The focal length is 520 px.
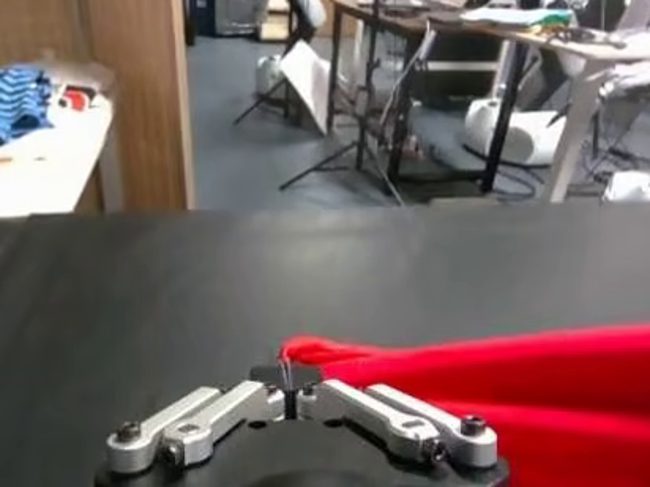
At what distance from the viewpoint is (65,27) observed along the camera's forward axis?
3.682 feet

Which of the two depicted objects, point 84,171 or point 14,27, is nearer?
point 84,171

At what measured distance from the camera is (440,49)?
12.462 feet

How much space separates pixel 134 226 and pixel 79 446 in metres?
0.261

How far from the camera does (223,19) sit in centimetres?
578.0

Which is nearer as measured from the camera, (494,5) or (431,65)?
(494,5)

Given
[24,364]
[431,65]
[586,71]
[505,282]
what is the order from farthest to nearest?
1. [431,65]
2. [586,71]
3. [505,282]
4. [24,364]

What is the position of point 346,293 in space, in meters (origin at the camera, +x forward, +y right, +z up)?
(0.437, 0.016, -0.042)

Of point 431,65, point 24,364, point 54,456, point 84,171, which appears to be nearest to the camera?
point 54,456

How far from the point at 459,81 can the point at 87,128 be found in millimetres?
3577

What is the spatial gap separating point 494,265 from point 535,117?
8.157 ft

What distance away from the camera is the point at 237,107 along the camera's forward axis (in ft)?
11.655

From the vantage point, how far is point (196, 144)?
114.91 inches

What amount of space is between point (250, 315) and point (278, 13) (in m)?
5.605

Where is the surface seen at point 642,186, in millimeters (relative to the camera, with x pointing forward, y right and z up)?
(2046, 1160, 207)

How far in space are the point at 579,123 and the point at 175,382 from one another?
1721 mm

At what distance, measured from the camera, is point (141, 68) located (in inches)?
36.96

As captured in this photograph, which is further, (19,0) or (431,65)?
(431,65)

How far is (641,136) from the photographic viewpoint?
3392mm

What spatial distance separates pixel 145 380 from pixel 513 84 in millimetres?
2321

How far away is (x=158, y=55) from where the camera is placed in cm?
87.5

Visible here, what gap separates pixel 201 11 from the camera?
5898 mm

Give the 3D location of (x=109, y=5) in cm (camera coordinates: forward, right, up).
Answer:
(98.5, -42.7, 47.2)
